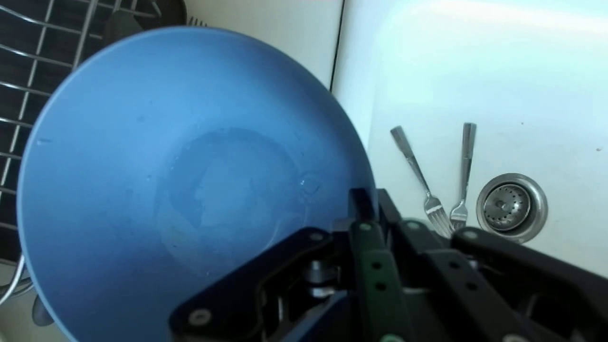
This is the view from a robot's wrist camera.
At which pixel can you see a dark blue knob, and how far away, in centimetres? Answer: dark blue knob not visible
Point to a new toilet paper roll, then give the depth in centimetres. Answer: not in this picture
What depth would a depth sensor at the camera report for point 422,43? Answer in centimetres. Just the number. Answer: 54.0
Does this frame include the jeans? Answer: no
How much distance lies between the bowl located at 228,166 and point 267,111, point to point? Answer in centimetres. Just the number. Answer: 4.8
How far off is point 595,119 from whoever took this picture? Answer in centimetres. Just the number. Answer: 54.9
